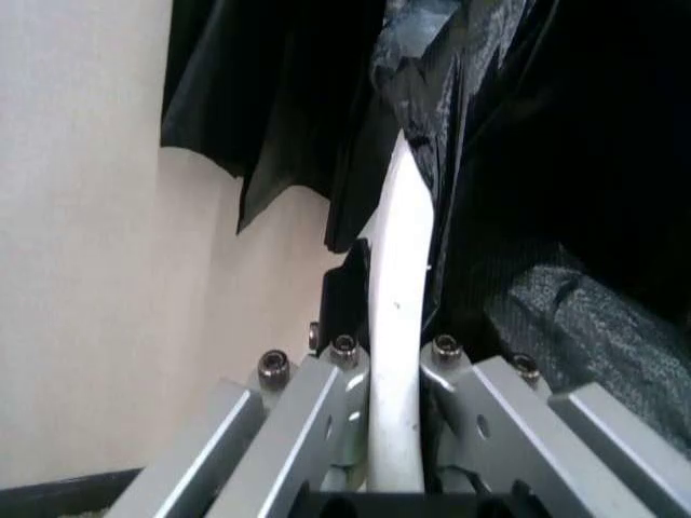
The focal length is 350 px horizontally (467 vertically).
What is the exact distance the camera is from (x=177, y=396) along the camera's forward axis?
1.341ft

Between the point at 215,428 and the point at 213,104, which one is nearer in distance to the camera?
the point at 215,428

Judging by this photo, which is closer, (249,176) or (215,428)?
(215,428)

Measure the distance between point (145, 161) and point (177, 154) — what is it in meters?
0.02

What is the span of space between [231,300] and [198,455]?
0.32m

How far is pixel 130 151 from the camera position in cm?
25.6

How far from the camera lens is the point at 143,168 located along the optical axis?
26.6cm

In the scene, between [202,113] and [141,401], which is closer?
[202,113]

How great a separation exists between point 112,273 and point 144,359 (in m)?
0.09

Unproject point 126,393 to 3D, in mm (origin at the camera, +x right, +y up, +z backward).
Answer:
(-234, -108, -374)

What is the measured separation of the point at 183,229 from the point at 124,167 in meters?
0.06

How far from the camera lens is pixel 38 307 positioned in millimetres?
288

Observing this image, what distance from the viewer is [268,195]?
271mm

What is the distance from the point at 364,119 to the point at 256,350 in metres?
0.27

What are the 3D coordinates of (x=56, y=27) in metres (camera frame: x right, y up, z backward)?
(-0.171, 0.104, -0.206)

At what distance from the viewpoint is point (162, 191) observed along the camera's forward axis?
281 millimetres

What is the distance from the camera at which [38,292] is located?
0.28 metres

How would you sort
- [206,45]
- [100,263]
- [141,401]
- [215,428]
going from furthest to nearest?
[141,401]
[100,263]
[206,45]
[215,428]

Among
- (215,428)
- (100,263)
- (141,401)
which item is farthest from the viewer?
(141,401)

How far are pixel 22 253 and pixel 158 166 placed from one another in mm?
112

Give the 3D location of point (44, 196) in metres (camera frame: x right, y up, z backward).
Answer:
(-0.215, 0.034, -0.249)

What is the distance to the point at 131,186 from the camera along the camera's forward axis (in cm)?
26.9

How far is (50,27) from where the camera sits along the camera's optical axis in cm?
20.5
